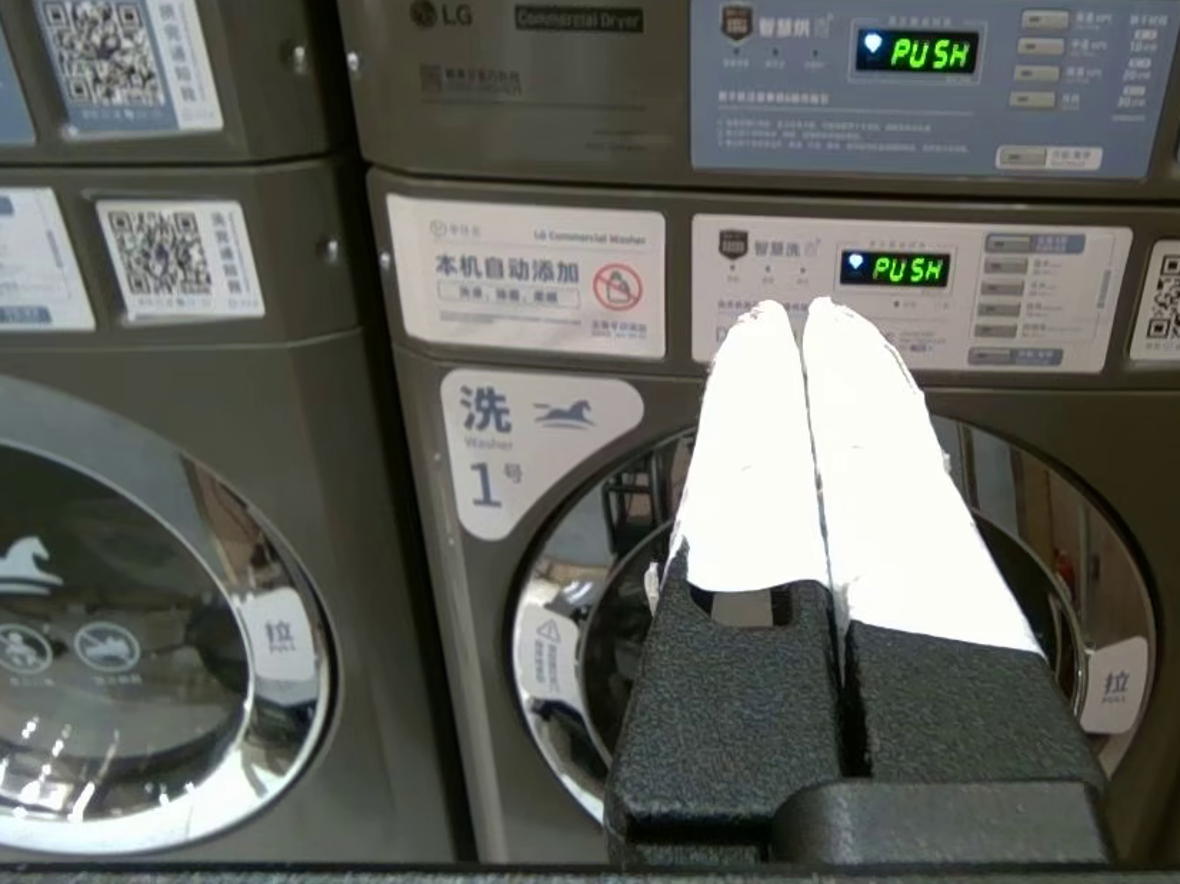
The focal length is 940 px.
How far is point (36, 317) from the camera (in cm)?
66.1
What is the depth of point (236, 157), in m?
0.62
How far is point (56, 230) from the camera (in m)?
0.63
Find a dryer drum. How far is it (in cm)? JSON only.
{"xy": [1065, 557], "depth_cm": 72.0}
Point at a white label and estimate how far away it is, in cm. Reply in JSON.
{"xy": [530, 279], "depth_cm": 62.6}
